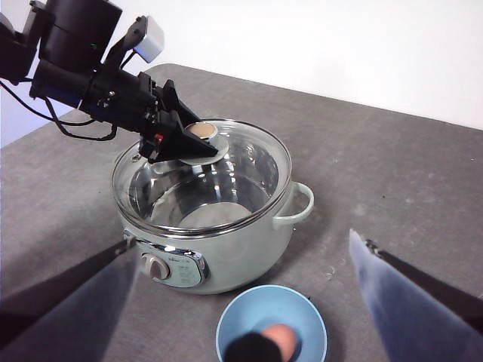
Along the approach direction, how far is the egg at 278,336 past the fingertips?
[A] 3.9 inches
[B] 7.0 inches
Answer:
B
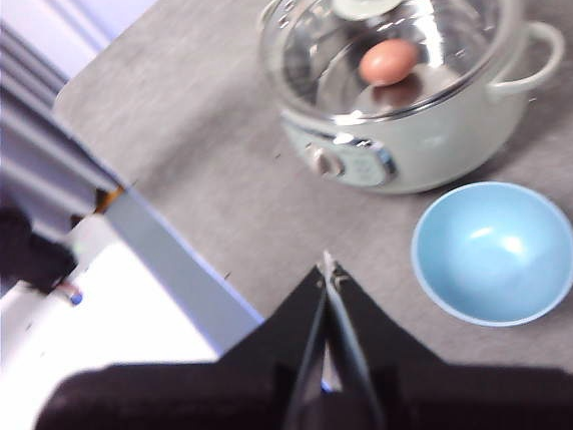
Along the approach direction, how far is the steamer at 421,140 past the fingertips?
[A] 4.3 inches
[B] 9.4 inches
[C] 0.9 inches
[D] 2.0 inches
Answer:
B
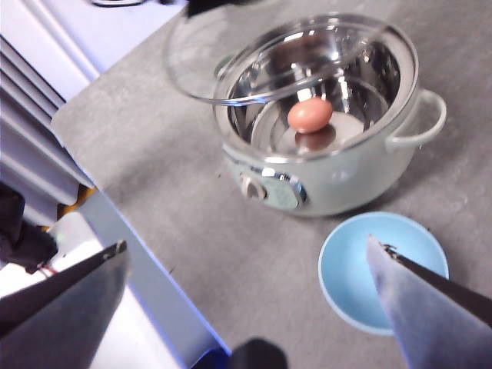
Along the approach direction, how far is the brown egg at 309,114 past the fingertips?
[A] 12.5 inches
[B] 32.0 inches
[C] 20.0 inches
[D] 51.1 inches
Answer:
A
